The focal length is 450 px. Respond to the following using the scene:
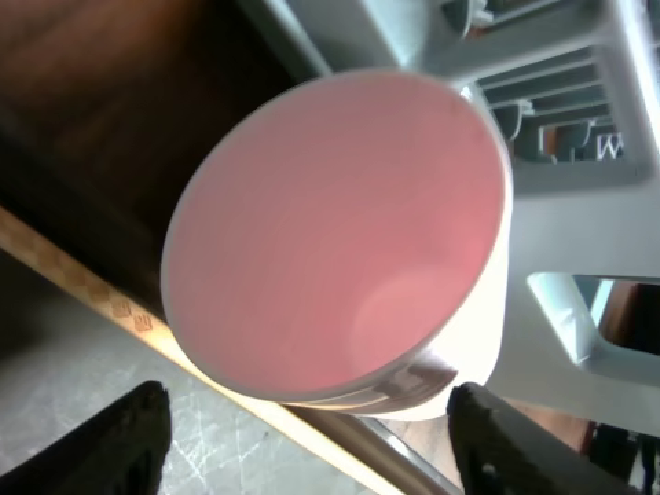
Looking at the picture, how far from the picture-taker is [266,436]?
0.487 feet

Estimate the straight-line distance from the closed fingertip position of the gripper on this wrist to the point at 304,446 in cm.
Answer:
7.3

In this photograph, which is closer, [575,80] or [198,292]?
[198,292]

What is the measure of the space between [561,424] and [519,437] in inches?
11.35

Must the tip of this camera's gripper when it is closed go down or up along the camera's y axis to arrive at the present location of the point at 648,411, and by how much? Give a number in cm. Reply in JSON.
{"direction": "down", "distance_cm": 2.9}

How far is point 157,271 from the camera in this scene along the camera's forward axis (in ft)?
0.398

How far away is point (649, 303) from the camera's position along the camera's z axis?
38.6 centimetres

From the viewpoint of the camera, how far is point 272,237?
109 millimetres

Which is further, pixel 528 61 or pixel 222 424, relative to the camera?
pixel 222 424

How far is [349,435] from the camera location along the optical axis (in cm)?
17.2

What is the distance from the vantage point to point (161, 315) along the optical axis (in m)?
0.123

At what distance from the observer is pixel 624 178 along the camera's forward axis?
103 millimetres

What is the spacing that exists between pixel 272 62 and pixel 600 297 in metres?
0.224

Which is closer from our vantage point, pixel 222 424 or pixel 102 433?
pixel 102 433

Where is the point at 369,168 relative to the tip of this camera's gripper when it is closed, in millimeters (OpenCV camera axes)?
(15, -52, 10)

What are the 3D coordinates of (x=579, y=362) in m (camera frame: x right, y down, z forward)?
(0.095, 0.044, 0.174)

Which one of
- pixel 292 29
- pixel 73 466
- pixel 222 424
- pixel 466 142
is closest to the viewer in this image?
pixel 73 466

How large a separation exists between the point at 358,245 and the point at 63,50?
3.45 inches

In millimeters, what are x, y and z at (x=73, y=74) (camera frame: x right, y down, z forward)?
(-65, -43, 109)

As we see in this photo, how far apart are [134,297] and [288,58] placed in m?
0.081

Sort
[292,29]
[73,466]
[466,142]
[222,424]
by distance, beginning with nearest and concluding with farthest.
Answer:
[73,466]
[466,142]
[292,29]
[222,424]

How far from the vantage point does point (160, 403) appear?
92mm

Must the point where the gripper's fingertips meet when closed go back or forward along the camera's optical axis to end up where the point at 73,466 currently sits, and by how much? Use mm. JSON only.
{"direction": "back", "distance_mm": 36}

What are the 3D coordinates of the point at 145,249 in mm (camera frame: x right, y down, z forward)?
(-51, 1, 120)

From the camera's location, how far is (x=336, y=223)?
0.110 meters

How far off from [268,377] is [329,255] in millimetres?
33

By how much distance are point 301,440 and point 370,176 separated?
0.100m
